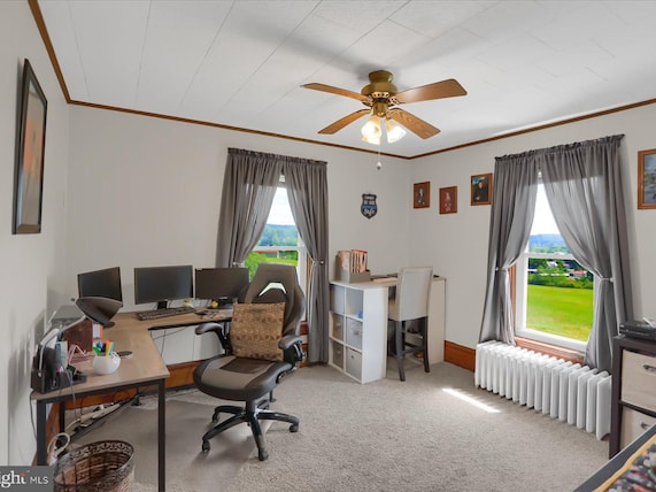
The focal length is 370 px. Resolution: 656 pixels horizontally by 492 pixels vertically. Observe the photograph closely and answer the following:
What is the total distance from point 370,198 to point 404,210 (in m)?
0.58

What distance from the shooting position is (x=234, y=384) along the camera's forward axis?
7.81 feet

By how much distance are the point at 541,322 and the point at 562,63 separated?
7.75ft

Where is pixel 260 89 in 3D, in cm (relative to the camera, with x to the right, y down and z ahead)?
(-48, -112, 265)

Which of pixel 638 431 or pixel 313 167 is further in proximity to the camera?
pixel 313 167

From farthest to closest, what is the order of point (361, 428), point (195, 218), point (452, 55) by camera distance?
point (195, 218), point (361, 428), point (452, 55)

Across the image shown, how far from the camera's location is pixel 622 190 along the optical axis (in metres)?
2.74

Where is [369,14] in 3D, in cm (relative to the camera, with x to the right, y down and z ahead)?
(19, -107, 169)

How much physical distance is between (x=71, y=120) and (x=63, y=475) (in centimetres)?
260

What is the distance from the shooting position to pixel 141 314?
3.10 meters

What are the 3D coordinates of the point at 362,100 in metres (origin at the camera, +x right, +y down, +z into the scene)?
(0.21, -0.88, 2.23)

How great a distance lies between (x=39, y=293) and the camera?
84.9 inches

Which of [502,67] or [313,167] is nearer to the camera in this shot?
[502,67]

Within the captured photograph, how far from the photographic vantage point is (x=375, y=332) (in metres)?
3.77

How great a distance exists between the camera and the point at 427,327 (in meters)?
4.09

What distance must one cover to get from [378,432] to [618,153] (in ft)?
9.27

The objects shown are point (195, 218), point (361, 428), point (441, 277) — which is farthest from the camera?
point (441, 277)

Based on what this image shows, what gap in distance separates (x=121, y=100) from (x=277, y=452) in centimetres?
291

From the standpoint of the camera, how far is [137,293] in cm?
312

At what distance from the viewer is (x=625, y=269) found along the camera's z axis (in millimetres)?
2709

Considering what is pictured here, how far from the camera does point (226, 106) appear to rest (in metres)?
3.04

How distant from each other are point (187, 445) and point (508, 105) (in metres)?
3.41
